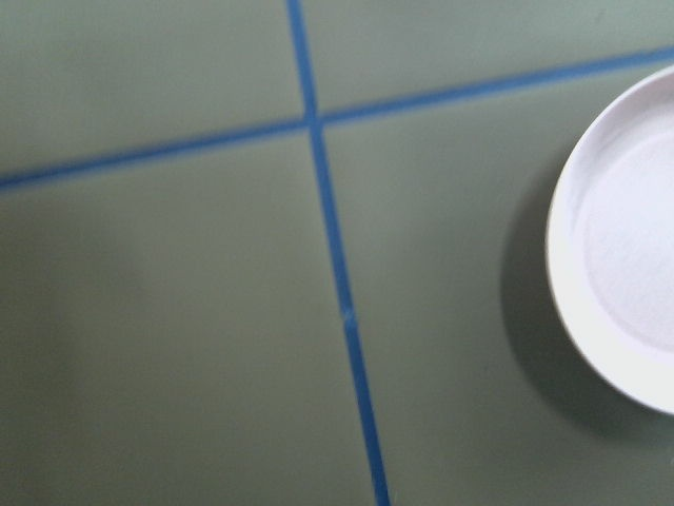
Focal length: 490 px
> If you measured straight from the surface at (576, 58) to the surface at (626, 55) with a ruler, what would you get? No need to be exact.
The 3D distance between the surface at (576, 58) and the surface at (626, 55) comes to 3 centimeters.
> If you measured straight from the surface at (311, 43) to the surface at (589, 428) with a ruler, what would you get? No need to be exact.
The 3D distance between the surface at (311, 43) and the surface at (589, 428) comes to 33 centimeters.
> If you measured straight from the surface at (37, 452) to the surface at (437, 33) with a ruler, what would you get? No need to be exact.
The 3D distance between the surface at (37, 452) and the surface at (437, 33) comes to 40 centimeters.
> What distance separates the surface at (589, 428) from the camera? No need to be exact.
The distance between the lens and the surface at (589, 428) is 34 centimeters.
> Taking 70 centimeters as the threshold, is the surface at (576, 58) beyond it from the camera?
Nope
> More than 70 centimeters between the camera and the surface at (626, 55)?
Nope
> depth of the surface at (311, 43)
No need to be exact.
The z-distance from the camera to the surface at (311, 43) is 33 centimeters.
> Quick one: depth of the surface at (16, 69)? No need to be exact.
The photo places the surface at (16, 69) at a depth of 33 centimeters.
